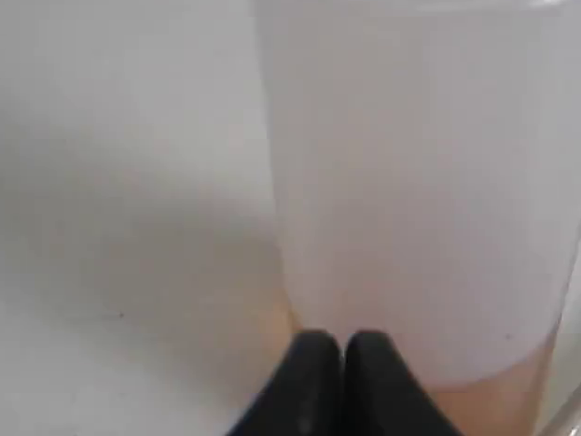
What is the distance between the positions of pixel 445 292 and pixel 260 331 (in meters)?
0.11

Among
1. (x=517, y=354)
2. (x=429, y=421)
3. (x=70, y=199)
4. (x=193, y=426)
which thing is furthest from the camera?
(x=70, y=199)

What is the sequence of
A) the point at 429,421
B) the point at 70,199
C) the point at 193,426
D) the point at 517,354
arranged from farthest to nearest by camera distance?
1. the point at 70,199
2. the point at 193,426
3. the point at 517,354
4. the point at 429,421

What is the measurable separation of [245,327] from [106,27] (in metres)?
0.19

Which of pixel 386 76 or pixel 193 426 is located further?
pixel 193 426

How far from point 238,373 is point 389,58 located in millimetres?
141

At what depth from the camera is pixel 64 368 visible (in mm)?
252

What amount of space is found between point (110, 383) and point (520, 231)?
0.454 feet

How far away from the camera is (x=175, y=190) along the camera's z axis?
30.6cm

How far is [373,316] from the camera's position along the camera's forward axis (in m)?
0.17

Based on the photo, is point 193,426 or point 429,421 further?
point 193,426

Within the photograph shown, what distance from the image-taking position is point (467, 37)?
0.416 feet

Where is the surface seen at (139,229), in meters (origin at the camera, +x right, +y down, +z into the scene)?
(-0.052, 0.004, 0.293)

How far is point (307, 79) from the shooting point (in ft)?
0.47

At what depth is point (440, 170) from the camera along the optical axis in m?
0.14

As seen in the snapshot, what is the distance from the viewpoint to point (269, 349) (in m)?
0.26

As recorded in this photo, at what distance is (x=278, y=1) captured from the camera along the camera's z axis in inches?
5.50

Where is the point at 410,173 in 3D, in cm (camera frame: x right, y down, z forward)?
(2.1, -0.8, 14.5)

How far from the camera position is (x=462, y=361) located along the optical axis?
18.0cm

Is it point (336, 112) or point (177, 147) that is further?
point (177, 147)

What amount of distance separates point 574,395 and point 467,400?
0.06 meters

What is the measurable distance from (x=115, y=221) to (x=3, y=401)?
75 mm

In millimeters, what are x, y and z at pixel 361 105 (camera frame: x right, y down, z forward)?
(12, -19, 139)
